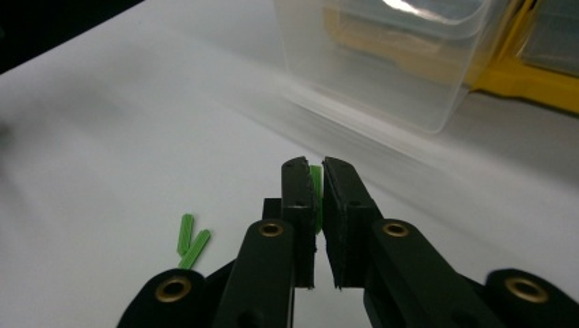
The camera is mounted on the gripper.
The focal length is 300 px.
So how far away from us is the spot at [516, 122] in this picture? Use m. 0.191 m.
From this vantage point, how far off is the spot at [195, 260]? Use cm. 16.9 cm.
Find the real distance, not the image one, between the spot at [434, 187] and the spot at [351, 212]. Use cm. 12.1 cm.
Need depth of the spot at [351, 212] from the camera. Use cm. 7.4 cm.
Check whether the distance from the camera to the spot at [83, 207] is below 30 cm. Yes.
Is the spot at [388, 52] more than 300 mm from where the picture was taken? No.
